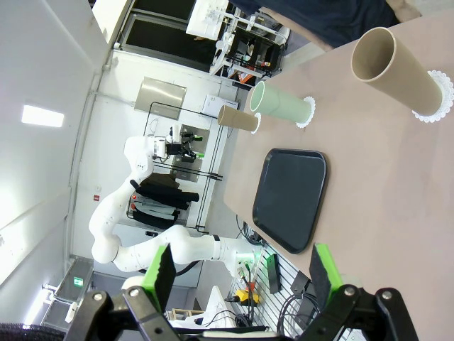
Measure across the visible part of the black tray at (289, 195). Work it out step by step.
Physical span ≈ 26.5 cm
Edge pixels: (278, 242), (300, 150)
Span in the image = √((300 - 278)² + (242 - 150)²) = 95 px
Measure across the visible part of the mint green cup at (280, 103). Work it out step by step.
Physical span ≈ 7.3 cm
Edge pixels: (277, 117), (284, 91)
Span in the image = √((284 - 277)² + (117 - 91)²) = 27 px
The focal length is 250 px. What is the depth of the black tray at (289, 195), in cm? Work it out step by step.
Distance = focal length · physical span / span in the image = 250 · 26.5 / 95 = 69.7 cm
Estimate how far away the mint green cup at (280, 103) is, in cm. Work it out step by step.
Distance = focal length · physical span / span in the image = 250 · 7.3 / 27 = 67.6 cm
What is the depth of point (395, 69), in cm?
24.6
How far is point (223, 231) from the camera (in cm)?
383.8
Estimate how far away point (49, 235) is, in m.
3.25
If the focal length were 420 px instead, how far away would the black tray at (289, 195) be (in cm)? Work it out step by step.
Distance = focal length · physical span / span in the image = 420 · 26.5 / 95 = 117.2 cm
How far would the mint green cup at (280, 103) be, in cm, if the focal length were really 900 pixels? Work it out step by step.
Distance = focal length · physical span / span in the image = 900 · 7.3 / 27 = 243.3 cm
